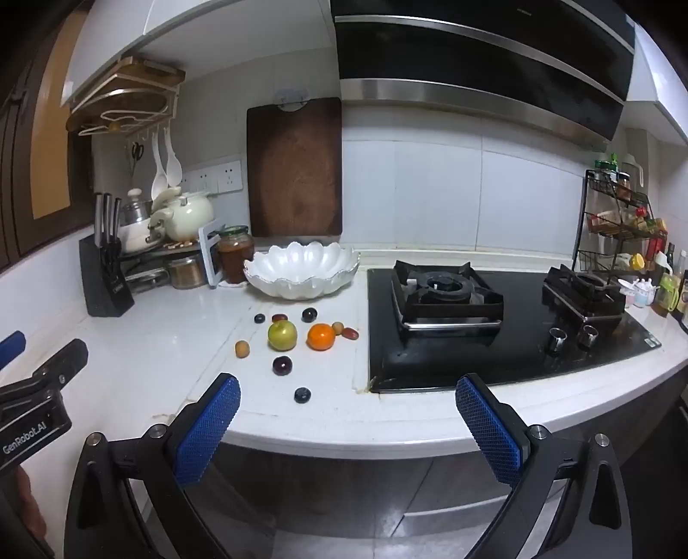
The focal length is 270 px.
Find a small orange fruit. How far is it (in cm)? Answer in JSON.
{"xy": [321, 334], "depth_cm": 41.3}
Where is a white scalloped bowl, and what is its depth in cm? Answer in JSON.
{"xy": [326, 262], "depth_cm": 73.5}
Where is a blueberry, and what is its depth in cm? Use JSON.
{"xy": [302, 394], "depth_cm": 32.3}
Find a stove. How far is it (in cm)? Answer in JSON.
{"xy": [435, 330], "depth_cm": 45.5}
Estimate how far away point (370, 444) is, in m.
0.266
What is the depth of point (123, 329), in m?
0.467
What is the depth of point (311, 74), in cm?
54.1
